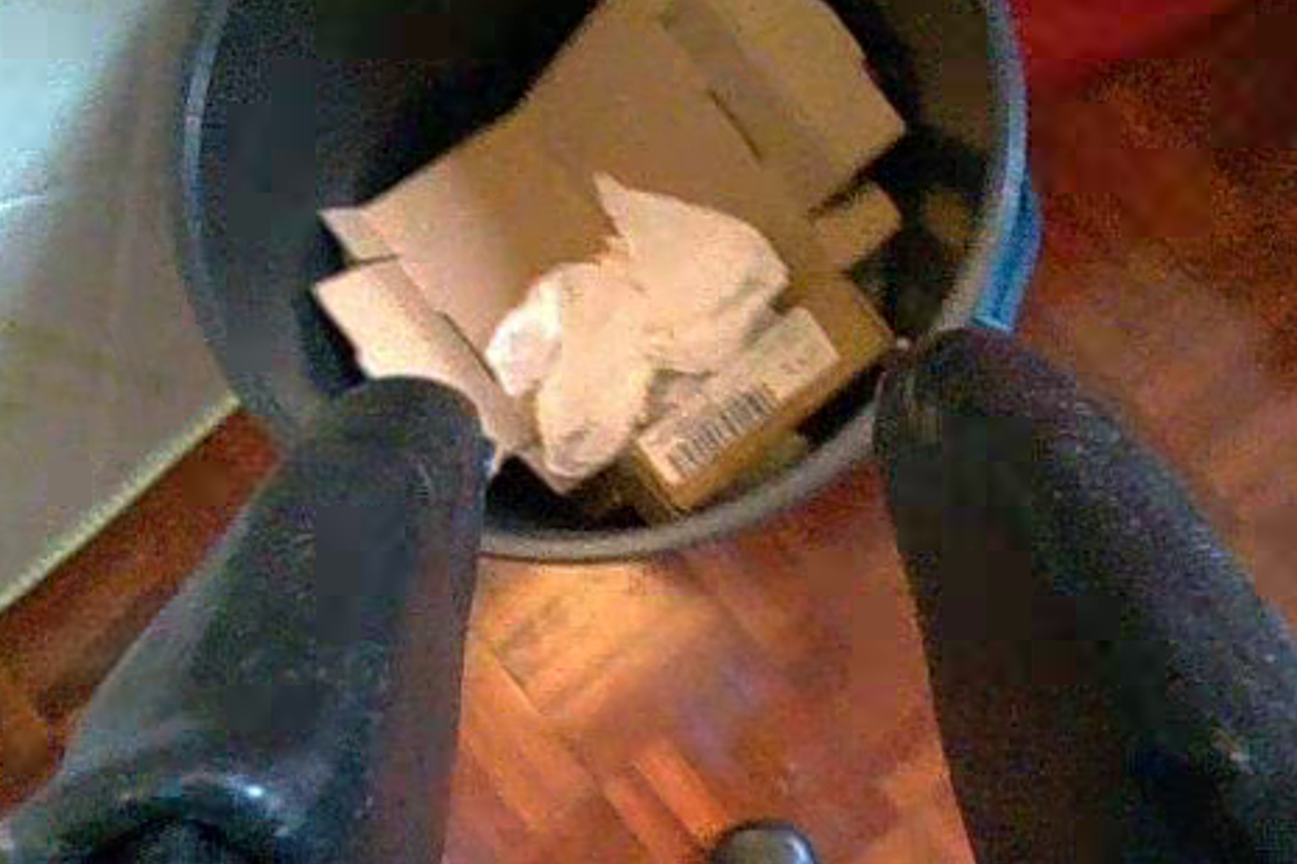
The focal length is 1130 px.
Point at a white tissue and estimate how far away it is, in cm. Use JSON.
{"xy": [708, 272], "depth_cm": 50.1}
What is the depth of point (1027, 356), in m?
0.09
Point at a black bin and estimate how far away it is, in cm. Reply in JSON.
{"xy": [384, 12], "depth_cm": 45.5}
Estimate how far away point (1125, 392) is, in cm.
63.1
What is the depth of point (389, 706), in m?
0.06
